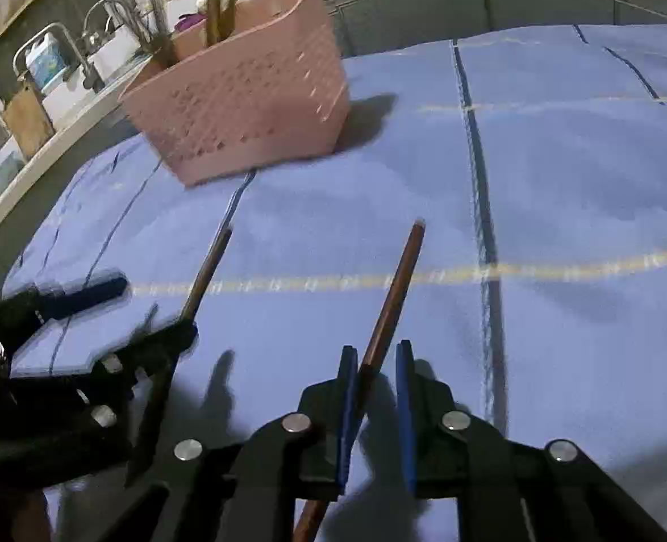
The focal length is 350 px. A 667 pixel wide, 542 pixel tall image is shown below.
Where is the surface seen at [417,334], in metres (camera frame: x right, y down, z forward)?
(0.034, 0.026, 0.138)

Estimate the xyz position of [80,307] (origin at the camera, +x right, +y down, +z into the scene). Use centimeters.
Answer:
(-14.8, 2.1, 16.3)

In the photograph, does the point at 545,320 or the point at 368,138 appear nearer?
the point at 545,320

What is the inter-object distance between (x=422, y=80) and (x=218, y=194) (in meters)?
0.20

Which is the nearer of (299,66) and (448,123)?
(299,66)

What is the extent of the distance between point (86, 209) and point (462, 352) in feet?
1.55

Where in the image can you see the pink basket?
(253,110)

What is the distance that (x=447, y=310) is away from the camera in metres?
0.14

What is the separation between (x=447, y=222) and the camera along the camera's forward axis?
162 millimetres

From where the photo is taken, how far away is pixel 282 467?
66 millimetres

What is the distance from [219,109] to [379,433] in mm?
220

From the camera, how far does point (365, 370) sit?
13.5 cm

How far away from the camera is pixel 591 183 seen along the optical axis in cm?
14.3

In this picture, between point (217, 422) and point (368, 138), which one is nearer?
point (217, 422)

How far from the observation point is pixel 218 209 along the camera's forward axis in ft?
0.81

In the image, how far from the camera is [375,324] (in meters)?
0.15

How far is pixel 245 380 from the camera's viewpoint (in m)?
0.15

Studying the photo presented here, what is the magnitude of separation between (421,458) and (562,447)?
1.37 inches
